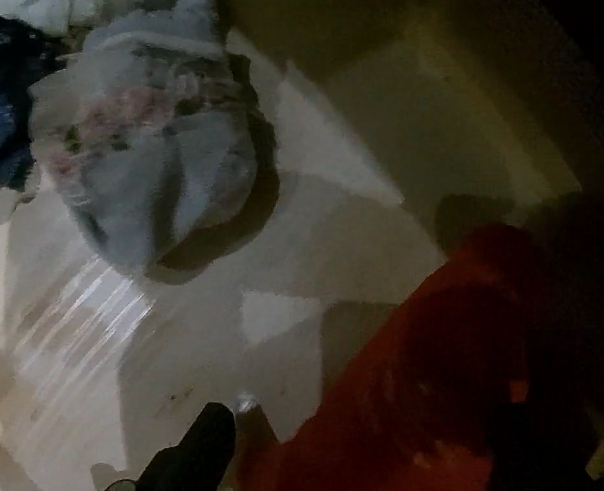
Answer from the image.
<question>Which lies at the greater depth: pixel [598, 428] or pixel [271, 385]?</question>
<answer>pixel [271, 385]</answer>
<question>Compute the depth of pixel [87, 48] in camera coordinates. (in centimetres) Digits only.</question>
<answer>11.7</answer>
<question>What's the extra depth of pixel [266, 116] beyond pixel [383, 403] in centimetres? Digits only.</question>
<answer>5.0</answer>
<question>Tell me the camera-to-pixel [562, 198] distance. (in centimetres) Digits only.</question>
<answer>15.6</answer>
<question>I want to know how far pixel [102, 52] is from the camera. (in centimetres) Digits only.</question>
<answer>10.7</answer>
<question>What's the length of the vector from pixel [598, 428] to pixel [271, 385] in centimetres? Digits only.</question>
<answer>11.1</answer>
